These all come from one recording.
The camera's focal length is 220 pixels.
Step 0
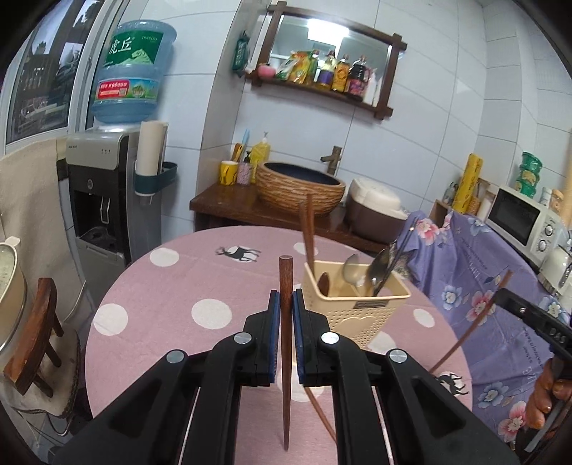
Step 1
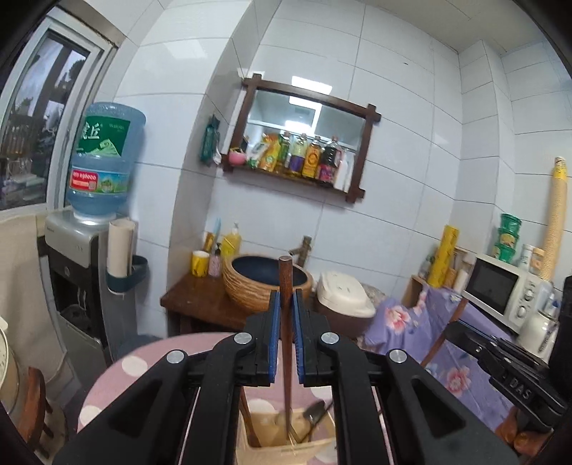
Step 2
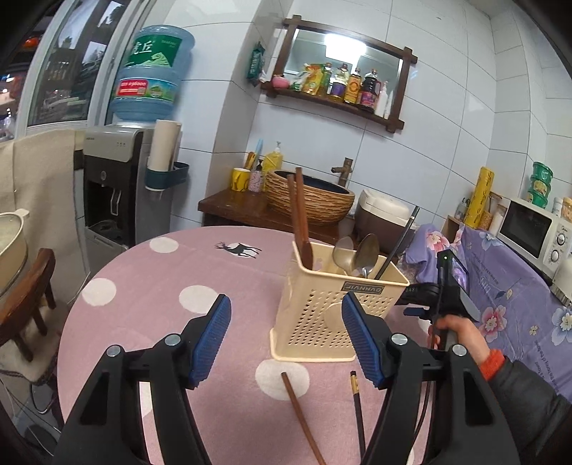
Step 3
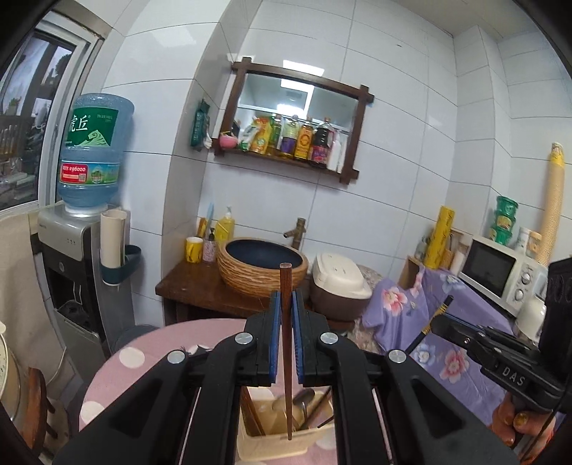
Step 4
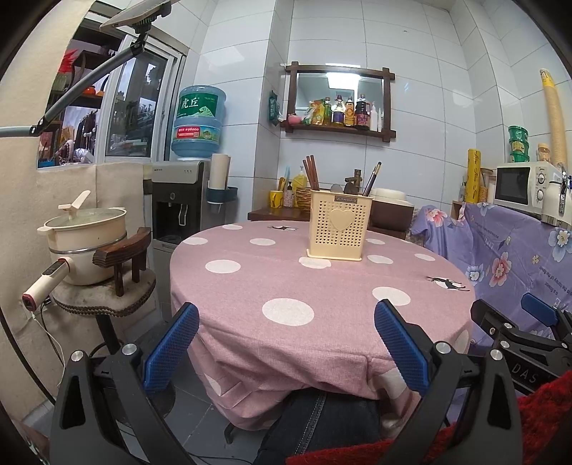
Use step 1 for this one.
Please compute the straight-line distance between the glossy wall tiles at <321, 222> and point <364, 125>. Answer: approximately 596 millimeters
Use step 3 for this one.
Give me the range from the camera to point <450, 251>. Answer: approximately 979 millimeters
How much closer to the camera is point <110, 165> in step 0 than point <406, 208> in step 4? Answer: 423 millimeters
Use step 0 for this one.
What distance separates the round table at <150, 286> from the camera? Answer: approximately 351 millimeters
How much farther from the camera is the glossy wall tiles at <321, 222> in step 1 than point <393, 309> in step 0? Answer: 888 millimeters
